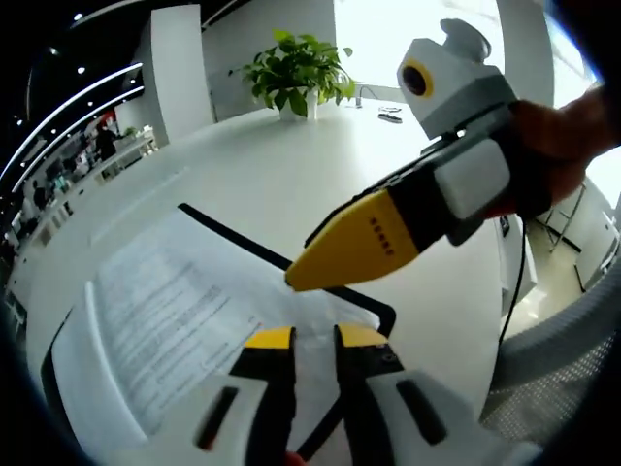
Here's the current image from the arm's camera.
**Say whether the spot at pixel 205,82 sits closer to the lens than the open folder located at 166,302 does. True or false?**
False.

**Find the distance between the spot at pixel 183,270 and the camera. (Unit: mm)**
162 mm.

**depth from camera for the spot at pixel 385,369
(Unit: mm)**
66 mm.

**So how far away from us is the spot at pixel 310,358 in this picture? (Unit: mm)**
105 mm.

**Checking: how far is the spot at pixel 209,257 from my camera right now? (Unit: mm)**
175 mm.

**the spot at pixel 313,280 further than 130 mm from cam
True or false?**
False.

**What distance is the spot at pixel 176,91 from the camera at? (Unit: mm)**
1624 mm.

